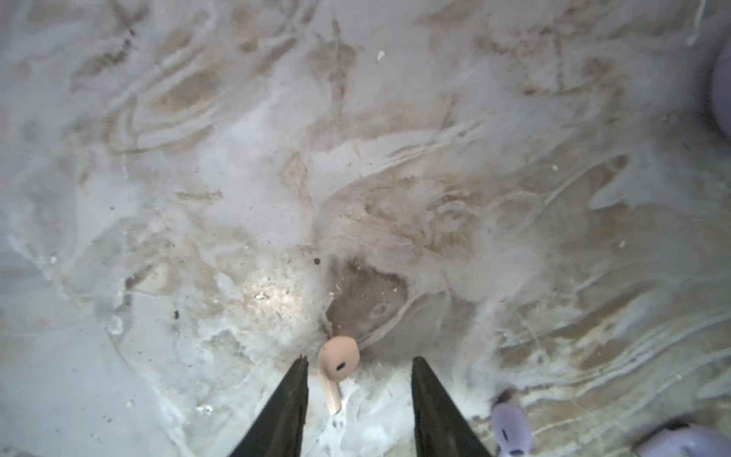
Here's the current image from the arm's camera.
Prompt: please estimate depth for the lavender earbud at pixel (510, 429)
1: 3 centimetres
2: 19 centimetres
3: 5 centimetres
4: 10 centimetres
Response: 4: 10 centimetres

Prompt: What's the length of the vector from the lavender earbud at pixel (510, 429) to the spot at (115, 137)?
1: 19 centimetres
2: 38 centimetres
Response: 1: 19 centimetres

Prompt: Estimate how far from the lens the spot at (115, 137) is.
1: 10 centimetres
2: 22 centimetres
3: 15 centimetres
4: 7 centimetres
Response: 1: 10 centimetres

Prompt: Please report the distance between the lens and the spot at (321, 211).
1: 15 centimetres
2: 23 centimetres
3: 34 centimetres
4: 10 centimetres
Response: 4: 10 centimetres

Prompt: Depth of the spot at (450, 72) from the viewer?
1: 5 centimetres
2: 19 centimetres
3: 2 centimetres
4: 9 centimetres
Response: 4: 9 centimetres

